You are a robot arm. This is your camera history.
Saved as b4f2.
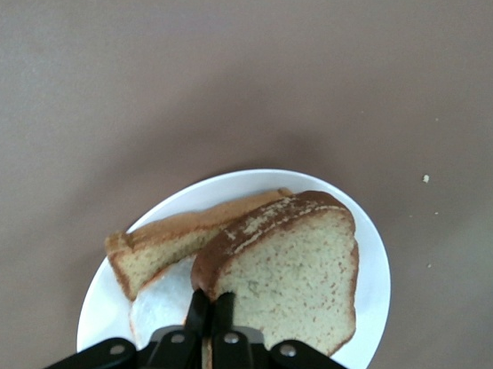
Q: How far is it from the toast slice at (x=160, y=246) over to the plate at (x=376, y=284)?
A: About 17.2 centimeters.
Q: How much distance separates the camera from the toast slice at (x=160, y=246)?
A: About 18.4 centimeters.
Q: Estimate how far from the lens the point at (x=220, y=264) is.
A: About 15.6 centimeters.
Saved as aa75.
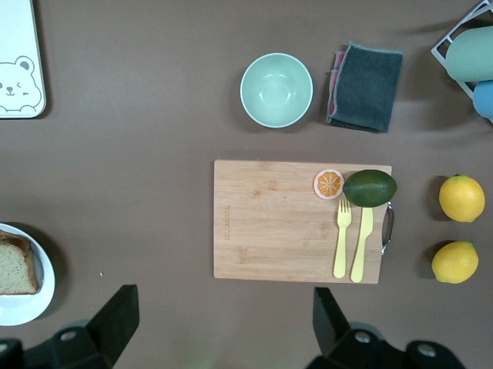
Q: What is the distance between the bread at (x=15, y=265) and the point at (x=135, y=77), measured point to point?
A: About 42.5 centimeters.
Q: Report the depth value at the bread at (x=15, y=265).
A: About 56.5 centimeters.
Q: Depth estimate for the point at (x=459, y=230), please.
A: About 57.5 centimeters.
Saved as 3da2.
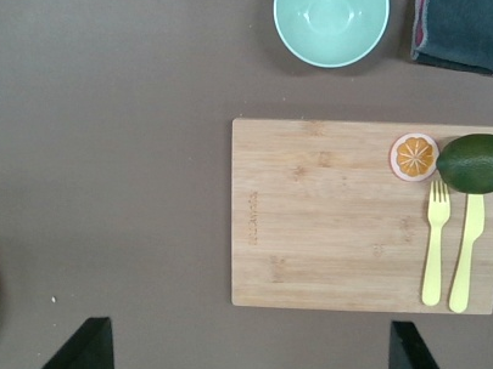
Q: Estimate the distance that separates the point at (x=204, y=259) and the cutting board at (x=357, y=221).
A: About 20.0 centimeters.
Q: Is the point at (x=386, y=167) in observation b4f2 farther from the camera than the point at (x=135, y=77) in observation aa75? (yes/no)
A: No.
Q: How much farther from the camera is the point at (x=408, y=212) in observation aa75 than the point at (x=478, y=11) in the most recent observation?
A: 8.7 centimeters.
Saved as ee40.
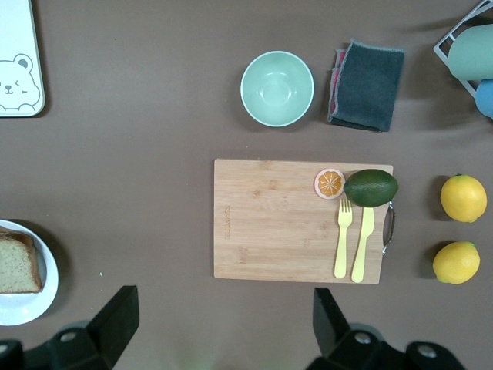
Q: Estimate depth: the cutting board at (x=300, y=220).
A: About 56.5 centimeters.
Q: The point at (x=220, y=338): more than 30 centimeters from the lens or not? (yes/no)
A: Yes.
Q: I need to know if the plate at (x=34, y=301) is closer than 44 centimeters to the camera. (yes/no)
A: No.
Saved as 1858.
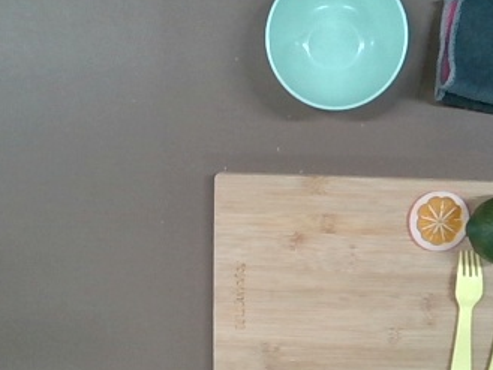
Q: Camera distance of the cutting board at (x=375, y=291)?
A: About 55.2 centimeters.
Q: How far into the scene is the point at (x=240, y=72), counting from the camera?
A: About 55.6 centimeters.
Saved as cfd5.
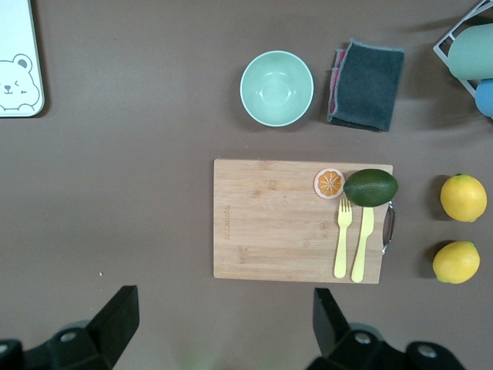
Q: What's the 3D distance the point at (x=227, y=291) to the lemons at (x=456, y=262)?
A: About 43.2 centimeters.
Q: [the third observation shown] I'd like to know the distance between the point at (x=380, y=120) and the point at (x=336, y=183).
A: About 9.1 centimeters.
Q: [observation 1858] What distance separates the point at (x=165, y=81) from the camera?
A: About 56.4 centimeters.
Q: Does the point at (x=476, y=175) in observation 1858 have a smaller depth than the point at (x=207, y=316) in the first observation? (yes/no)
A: No.
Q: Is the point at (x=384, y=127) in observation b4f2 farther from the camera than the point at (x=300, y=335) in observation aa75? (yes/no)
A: No.
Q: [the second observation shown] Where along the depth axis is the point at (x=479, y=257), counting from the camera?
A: About 58.3 centimeters.
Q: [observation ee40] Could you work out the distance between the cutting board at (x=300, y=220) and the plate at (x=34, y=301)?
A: About 56.9 centimeters.
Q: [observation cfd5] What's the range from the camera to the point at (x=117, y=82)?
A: About 54.5 centimeters.
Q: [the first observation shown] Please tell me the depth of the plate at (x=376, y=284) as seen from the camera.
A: About 26.4 centimeters.
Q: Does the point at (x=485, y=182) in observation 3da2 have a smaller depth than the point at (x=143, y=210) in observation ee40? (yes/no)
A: Yes.
